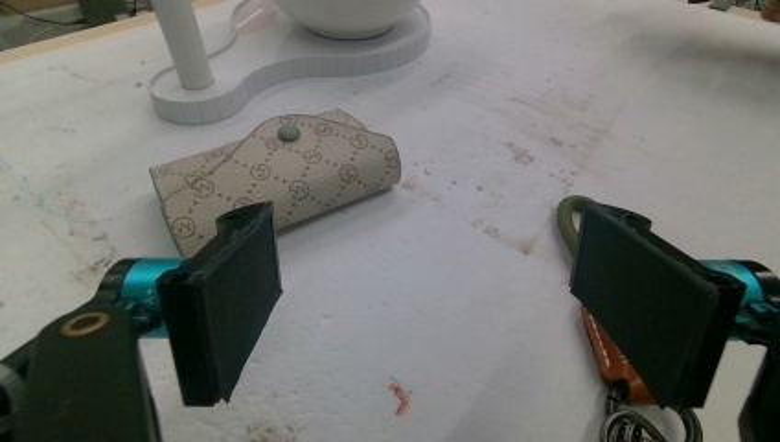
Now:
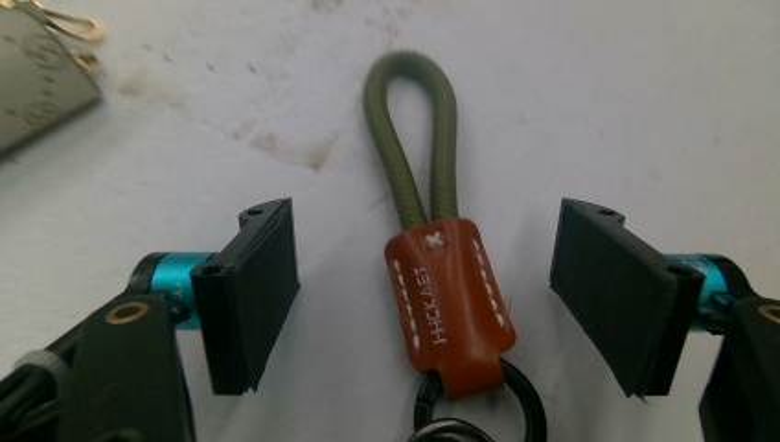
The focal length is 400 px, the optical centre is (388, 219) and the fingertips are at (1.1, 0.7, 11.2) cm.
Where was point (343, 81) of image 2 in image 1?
[538, 206]
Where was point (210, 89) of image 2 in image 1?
[455, 194]
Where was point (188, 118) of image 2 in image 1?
[443, 208]
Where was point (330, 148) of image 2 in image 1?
[533, 243]
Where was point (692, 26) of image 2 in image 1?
out of view
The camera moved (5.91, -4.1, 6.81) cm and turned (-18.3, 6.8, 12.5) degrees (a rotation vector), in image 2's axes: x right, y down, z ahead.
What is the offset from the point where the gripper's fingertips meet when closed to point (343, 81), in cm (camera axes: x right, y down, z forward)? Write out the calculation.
Same point in image 1: (538, 206)
Lens distortion: small
Corrected for the turn = (538, 206) rotated by (18.3, -6.8, -12.5) degrees = (474, 47)
Disparity in x = 474 − 343 = 131 px
Pixels from centre = 474 − 388 = 86 px
Depth = (focal length × move right − pixels from centre × move ahead) ÷ disparity = (400 × 5.91 − 86 × 6.81) ÷ 131 = (2364 − 585.66) ÷ 131 = 1778.34 ÷ 131 = 13.6 cm
Right of the camera = (x − centre x) × depth ÷ focal length = (343 − 388) × 13.6 ÷ 400 = -1.5 cm
Down from the camera = (y − centre y) × depth ÷ focal length = (81 − 219) × 13.6 ÷ 400 = -4.7 cm
Offset = (right, down, depth) − fingertips = (-1.5, -4.7, 13.6) − (1.1, 0.7, 11.2) = (-2.6, -5.4, 2.4) cm
Between the fingers? no
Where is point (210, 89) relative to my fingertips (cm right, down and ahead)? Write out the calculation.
Same point in image 1: (455, 194)
Lens distortion: small
Corrected for the turn = (455, 194) rotated by (18.3, -6.8, -12.5) degrees = (388, 50)
Disparity in x = 388 − 210 = 178 px
Pixels from centre = 388 − 388 = 0 px
Depth = (focal length × move right − pixels from centre × move ahead) ÷ disparity = (400 × 5.91 − 0 × 6.81) ÷ 178 = (2364 − 0) ÷ 178 = 2364 ÷ 178 = 13.3 cm
Right of the camera = (x − centre x) × depth ÷ focal length = (210 − 388) × 13.3 ÷ 400 = -5.9 cm
Down from the camera = (y − centre y) × depth ÷ focal length = (89 − 219) × 13.3 ÷ 400 = -4.3 cm
Offset = (right, down, depth) − fingertips = (-5.9, -4.3, 13.3) − (1.1, 0.7, 11.2) = (-7.0, -5.0, 2.1) cm
Between the fingers? no
